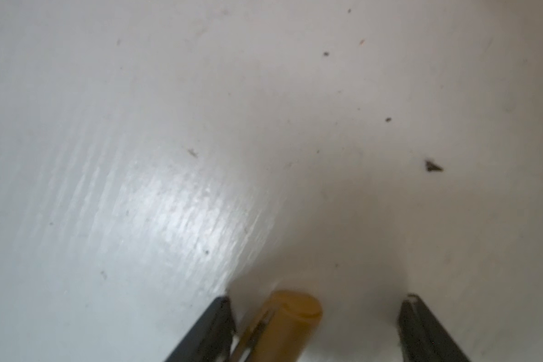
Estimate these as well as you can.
1. Give the horizontal offset in the image from the fingertips to the brown pen cap at (273, 348). Round it. Reply in plain English.
It comes to 1 cm to the left.
2. I'd like the distance from the camera to the brown pen cap at (273, 348). Round it. Reply in plain English.
About 9 cm.
